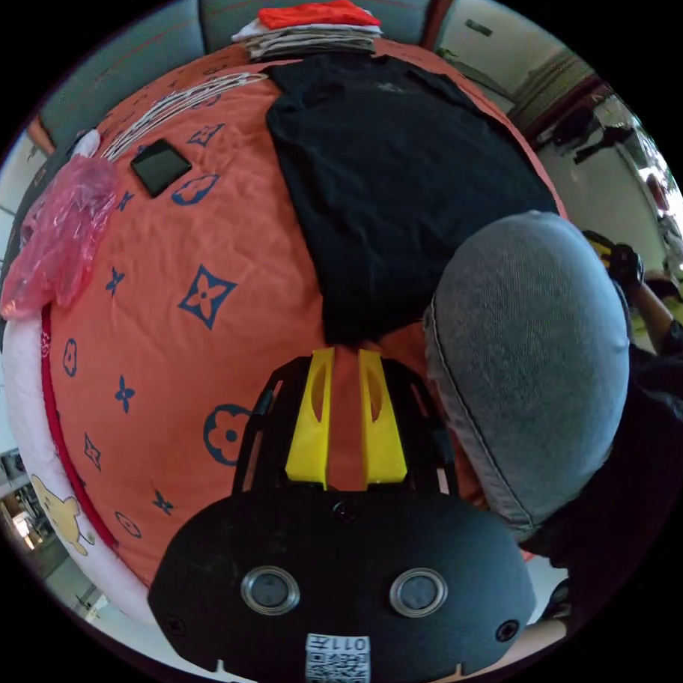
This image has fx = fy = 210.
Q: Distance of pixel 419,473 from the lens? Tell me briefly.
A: About 5.9 cm.
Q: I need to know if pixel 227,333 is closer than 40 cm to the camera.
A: yes
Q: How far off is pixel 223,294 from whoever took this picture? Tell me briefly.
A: Roughly 24.7 cm.
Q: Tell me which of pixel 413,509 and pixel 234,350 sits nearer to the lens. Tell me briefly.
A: The nearer one is pixel 413,509.
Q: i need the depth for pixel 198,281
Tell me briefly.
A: 24.4 cm, roughly.
